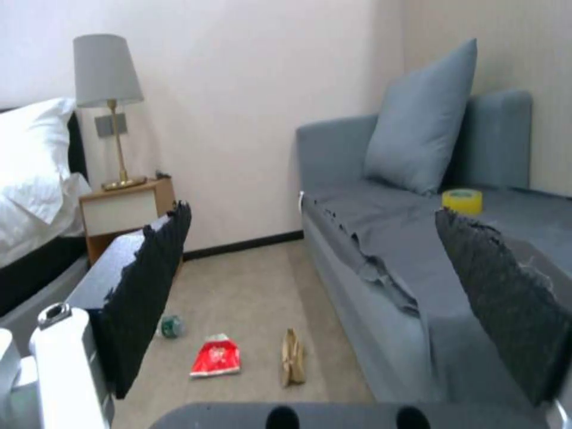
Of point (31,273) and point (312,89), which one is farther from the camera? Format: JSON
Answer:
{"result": "point (312,89)"}
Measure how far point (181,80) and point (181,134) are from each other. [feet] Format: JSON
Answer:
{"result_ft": 0.8}
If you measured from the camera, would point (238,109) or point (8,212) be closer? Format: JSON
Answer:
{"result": "point (8,212)"}
